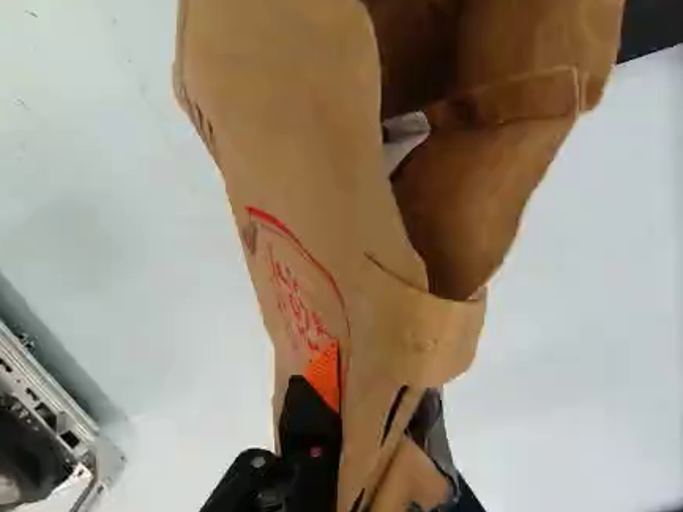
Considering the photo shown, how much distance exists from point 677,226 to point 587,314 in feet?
0.511

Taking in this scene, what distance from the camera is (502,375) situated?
1.840 feet

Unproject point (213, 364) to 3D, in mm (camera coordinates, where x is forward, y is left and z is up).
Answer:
(553, 193, -166)

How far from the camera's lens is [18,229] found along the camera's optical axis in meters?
0.496

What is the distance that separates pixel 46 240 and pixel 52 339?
6.03 inches

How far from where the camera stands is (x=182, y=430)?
586 mm

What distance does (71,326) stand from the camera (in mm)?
536

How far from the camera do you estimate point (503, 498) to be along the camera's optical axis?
63.1cm

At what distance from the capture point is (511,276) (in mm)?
514

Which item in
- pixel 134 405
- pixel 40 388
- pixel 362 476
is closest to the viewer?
pixel 362 476

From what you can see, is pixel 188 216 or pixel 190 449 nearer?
pixel 188 216

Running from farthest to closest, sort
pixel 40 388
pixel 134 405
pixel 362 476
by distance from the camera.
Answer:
pixel 134 405, pixel 40 388, pixel 362 476

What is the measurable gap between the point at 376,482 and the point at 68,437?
23.56 inches

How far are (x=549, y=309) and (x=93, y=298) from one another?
0.643m

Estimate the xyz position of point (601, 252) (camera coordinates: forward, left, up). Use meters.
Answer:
(0.505, -0.347, 0.003)

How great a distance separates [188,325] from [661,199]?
65.4 cm

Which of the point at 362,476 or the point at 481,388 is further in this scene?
the point at 481,388

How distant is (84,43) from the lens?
0.434m

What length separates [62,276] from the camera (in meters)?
0.515

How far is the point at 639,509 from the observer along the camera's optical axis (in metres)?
0.647

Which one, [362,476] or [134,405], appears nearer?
[362,476]

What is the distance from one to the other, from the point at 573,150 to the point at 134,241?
562mm

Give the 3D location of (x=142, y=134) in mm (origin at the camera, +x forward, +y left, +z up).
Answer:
(462, 233, 140)
